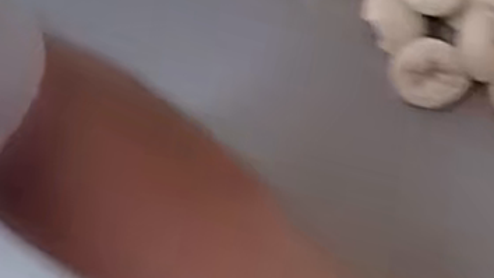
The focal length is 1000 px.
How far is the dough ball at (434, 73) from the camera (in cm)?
67.7
